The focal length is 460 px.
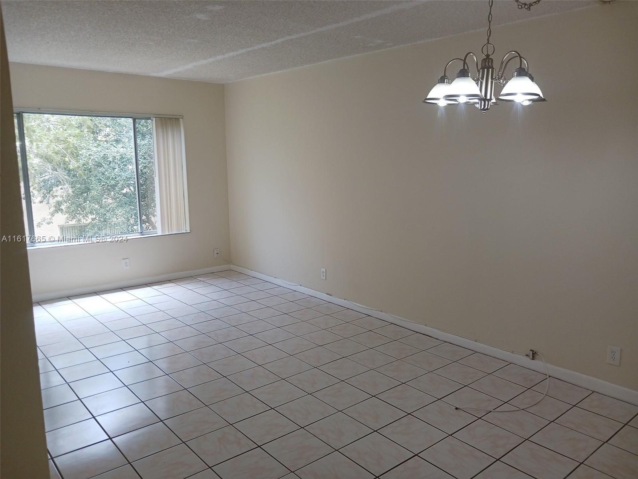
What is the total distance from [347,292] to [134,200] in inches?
114

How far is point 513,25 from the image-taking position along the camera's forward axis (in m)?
3.20

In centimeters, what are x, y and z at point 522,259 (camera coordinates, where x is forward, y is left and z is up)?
(332, -145, -14)

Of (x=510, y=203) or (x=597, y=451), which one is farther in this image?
(x=510, y=203)

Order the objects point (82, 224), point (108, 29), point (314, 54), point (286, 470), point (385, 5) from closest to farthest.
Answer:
point (286, 470)
point (385, 5)
point (108, 29)
point (314, 54)
point (82, 224)

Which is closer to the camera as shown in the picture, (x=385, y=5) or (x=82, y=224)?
(x=385, y=5)

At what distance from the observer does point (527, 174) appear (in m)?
3.23

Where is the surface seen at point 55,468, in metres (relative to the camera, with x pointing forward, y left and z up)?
(2.31, 1.31, -1.14)

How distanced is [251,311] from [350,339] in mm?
1233

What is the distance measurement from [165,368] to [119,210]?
2.79 meters

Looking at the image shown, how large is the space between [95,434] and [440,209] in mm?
2864

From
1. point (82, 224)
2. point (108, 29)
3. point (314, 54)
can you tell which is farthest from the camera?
point (82, 224)

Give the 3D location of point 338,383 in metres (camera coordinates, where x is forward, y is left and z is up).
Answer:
(3.18, -0.14, -0.99)

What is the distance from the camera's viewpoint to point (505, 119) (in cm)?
331

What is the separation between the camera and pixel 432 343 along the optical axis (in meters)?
3.85

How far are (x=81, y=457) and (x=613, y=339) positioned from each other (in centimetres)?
318

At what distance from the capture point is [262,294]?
17.4 ft

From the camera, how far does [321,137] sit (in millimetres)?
4824

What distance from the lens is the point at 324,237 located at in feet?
16.2

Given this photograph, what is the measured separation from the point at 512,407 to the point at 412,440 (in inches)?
29.8

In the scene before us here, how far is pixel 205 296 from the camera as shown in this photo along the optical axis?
526cm

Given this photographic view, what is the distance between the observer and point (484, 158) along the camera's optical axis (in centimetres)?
346
